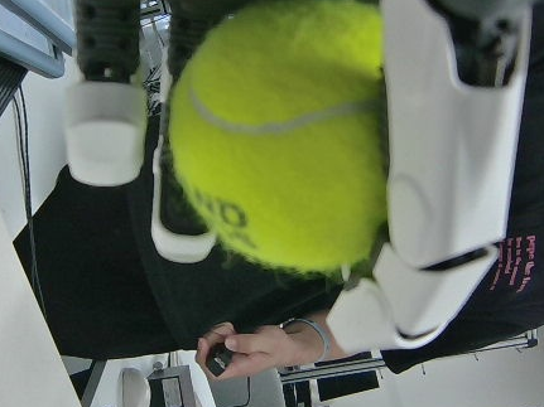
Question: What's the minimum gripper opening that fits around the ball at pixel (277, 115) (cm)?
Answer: I'd say 4.2 cm.

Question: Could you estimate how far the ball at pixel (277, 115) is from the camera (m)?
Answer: About 0.101 m.

